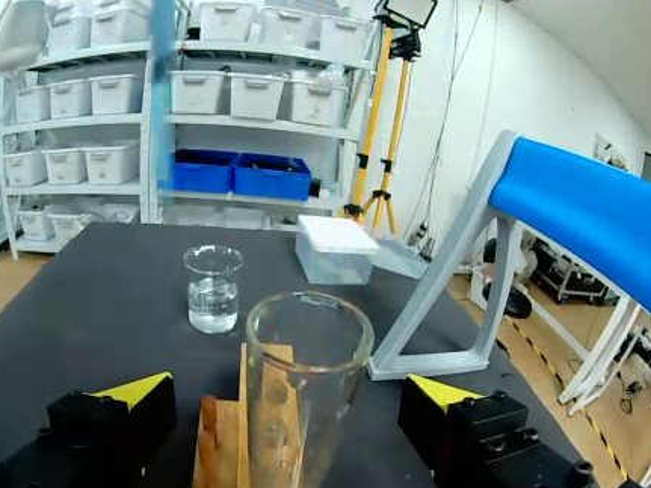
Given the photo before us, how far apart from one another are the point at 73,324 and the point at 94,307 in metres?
0.042

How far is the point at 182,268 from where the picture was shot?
1.473 ft

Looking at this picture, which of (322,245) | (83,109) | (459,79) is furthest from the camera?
(459,79)

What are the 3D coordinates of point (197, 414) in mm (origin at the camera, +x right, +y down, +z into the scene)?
(-108, 146, 229)

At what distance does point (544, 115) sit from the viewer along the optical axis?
248.8 cm

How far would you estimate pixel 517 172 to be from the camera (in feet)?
0.742

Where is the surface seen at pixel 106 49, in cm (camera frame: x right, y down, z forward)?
(-113.7, -110.3, 118.5)

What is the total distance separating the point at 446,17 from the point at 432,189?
1500 millimetres

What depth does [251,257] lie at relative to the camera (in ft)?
1.717

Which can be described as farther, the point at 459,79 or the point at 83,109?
the point at 459,79

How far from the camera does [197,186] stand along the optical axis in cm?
157.6

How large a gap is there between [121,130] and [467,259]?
3.080 meters

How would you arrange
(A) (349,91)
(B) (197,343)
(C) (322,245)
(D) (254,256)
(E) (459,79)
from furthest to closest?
(E) (459,79), (A) (349,91), (D) (254,256), (C) (322,245), (B) (197,343)

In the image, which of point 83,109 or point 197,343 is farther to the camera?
point 83,109

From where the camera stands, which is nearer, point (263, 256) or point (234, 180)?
point (263, 256)

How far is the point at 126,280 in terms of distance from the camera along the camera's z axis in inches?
15.22

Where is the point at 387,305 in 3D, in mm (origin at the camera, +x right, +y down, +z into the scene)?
(92, 89, 457)

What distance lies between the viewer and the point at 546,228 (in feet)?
0.620

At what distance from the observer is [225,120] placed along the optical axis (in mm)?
1513

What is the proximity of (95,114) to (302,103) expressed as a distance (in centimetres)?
119.7

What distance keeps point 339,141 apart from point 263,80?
0.878m

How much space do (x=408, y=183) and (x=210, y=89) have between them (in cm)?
165.0

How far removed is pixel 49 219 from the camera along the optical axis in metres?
1.548
